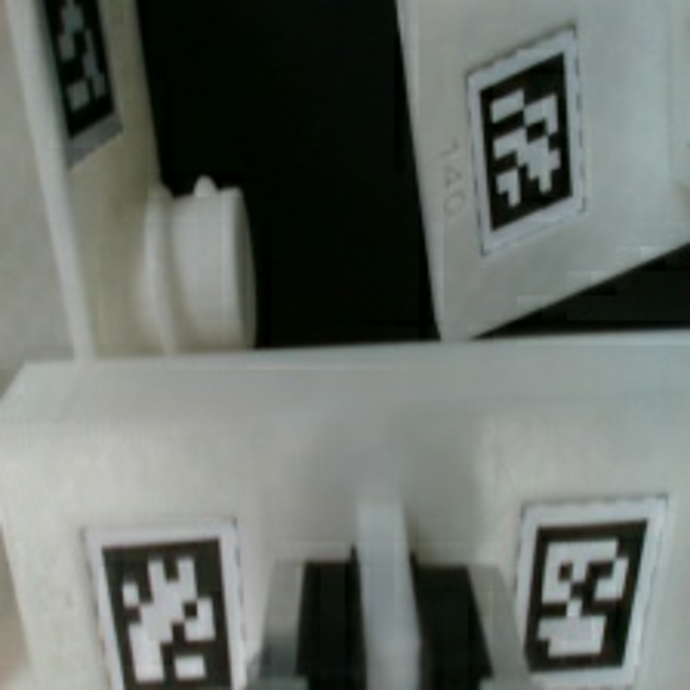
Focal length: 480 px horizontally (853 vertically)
1. What's the distance to the spot at pixel (318, 112) from the camera position (cm)? Answer in a sentence.
The camera sees the spot at pixel (318, 112) at a depth of 12.5 centimetres.
2. What's the distance to the small knob at pixel (192, 263) from the camera position (cm)? Answer in a sentence.
The camera sees the small knob at pixel (192, 263) at a depth of 9.7 centimetres.
3. What's the distance to the spot at pixel (4, 87) from the camera position (cm)? Answer in a sentence.
The camera sees the spot at pixel (4, 87) at a depth of 12.1 centimetres.
